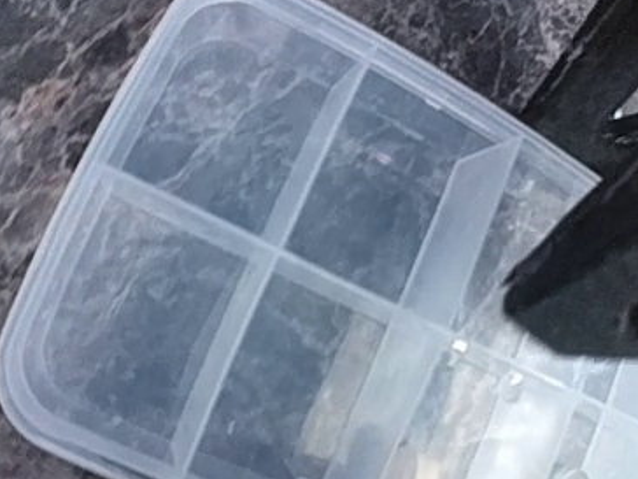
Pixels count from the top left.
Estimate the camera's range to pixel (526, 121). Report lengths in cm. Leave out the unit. 9.5
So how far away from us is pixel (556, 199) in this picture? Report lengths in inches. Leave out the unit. 3.8
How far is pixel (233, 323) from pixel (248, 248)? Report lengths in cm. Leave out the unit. 1.1
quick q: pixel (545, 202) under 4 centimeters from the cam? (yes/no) no
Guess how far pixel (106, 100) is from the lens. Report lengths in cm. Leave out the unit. 8.8
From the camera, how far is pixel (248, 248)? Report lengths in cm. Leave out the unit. 8.9
